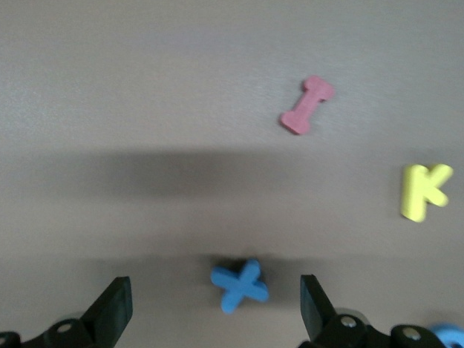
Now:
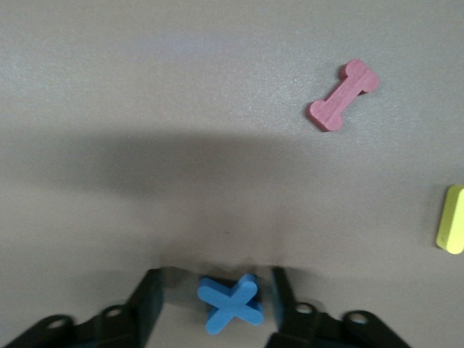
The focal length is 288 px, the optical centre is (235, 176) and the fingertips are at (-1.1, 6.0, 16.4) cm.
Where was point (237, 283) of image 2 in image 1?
[242, 268]
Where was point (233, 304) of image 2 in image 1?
[241, 286]
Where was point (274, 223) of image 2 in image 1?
[266, 215]
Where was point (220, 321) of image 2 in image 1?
[232, 301]
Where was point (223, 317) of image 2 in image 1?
[234, 298]
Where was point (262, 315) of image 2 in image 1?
[267, 292]
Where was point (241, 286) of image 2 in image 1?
[246, 269]
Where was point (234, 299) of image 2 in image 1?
[242, 281]
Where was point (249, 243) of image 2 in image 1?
[248, 233]
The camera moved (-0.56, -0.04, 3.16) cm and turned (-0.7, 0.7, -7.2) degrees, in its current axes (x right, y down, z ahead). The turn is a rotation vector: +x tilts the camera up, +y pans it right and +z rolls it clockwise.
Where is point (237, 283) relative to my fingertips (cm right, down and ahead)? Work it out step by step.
Same point in image 1: (242, 268)
Lens distortion: small
Corrected for the turn = (242, 268) rotated by (0.7, -0.7, 7.2) degrees = (227, 264)
Disparity in y = 264 − 283 = -19 px
Pixels from centre = 264 − 176 = 88 px
Depth = (focal length × move down − pixels from centre × move ahead) ÷ disparity = (288 × (-0.04) − 88 × 3.16) ÷ (-19) = (-11.52 − 278.08) ÷ (-19) = -289.6 ÷ (-19) = 15.2 cm
Right of the camera = (x − centre x) × depth ÷ focal length = (237 − 235) × 15.2 ÷ 288 = 0.1 cm
Down from the camera = (y − centre y) × depth ÷ focal length = (283 − 176) × 15.2 ÷ 288 = 5.6 cm
Offset = (right, down, depth) − fingertips = (0.1, 5.6, 15.2) − (-1.1, 6.0, 16.4) = (1.2, -0.4, -1.2) cm
Is that point where the fingertips would close? yes
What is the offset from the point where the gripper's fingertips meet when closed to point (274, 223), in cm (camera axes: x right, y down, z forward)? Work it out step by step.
Same point in image 1: (266, 215)
Lens distortion: small
Corrected for the turn = (266, 215) rotated by (0.7, -0.7, 7.2) degrees = (258, 215)
Disparity in x = 258 − 274 = -16 px
Pixels from centre = 258 − 235 = 23 px
Depth = (focal length × move right − pixels from centre × move ahead) ÷ disparity = (288 × (-0.56) − 23 × 3.16) ÷ (-16) = (-161.28 − 72.68) ÷ (-16) = -233.96 ÷ (-16) = 14.6 cm
Right of the camera = (x − centre x) × depth ÷ focal length = (274 − 235) × 14.6 ÷ 288 = 2.0 cm
Down from the camera = (y − centre y) × depth ÷ focal length = (223 − 176) × 14.6 ÷ 288 = 2.4 cm
Offset = (right, down, depth) − fingertips = (2.0, 2.4, 14.6) − (-1.1, 6.0, 16.4) = (3.1, -3.6, -1.8) cm
Is that point where the fingertips would close? no
